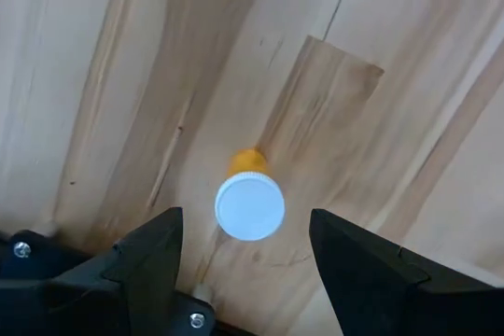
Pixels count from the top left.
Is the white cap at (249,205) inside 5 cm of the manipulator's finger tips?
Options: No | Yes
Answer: Yes
